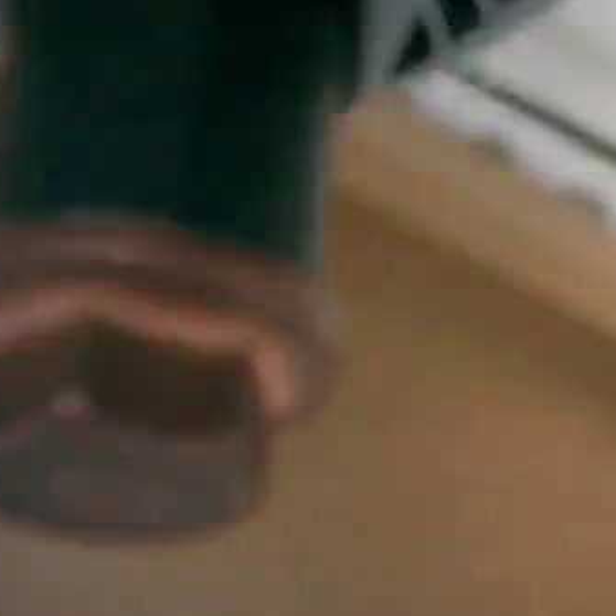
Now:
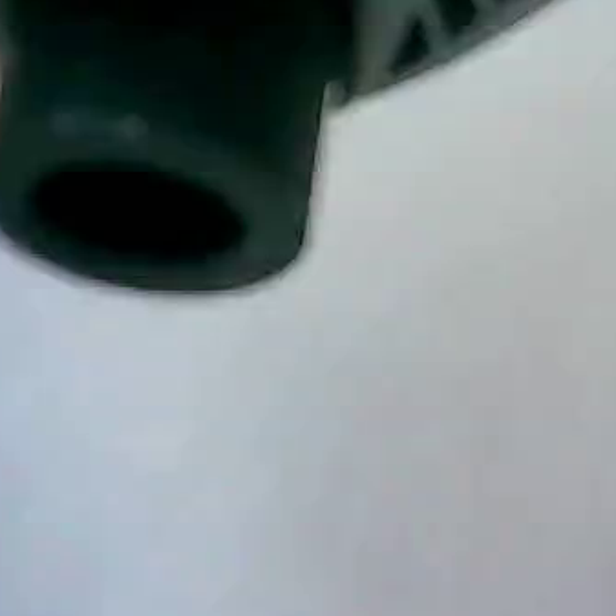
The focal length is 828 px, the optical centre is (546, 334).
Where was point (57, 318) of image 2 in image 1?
out of view
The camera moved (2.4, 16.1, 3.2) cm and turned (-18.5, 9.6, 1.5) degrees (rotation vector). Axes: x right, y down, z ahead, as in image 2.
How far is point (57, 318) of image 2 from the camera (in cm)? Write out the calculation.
Same point in image 1: out of view, so can't triangulate
Depth ≈ 19.8 cm
